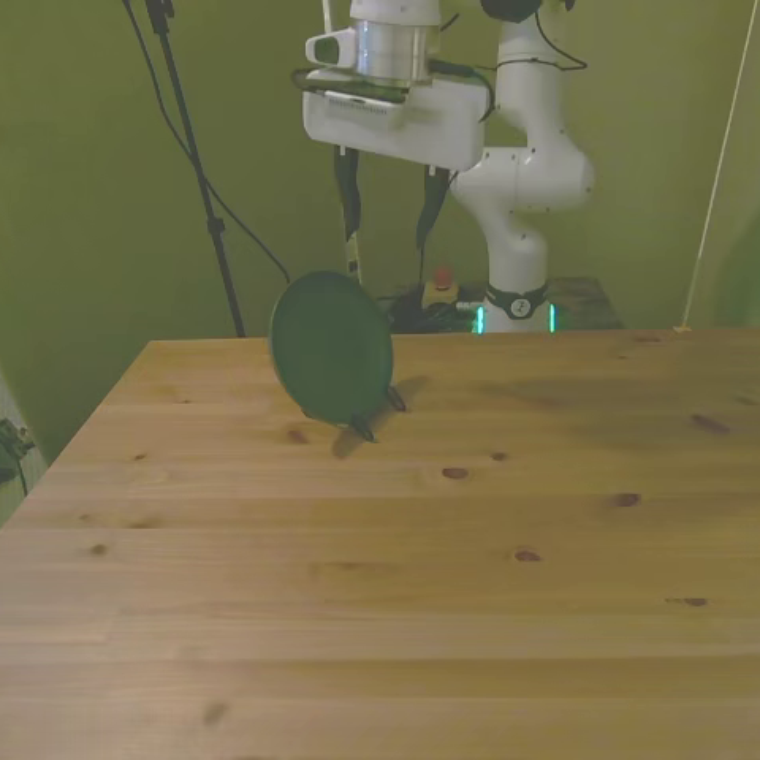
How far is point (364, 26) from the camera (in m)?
0.558
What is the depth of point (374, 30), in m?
0.557
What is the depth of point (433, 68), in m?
0.590
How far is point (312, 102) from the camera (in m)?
0.649
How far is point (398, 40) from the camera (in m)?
0.559
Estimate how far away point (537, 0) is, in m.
0.599
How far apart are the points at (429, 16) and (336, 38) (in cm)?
9.2
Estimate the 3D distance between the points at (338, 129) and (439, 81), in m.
0.123
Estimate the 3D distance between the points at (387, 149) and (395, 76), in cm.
7.9
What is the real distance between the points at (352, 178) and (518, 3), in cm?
23.9
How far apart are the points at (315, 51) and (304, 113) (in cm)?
6.9
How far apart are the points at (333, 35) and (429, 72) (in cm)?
10.0
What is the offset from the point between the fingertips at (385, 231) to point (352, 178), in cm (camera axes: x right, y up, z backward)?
-3.5, 5.4, 2.8
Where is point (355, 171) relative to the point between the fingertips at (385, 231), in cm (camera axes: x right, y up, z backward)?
-3.2, 6.1, 2.6
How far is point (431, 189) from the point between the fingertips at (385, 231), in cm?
9.0
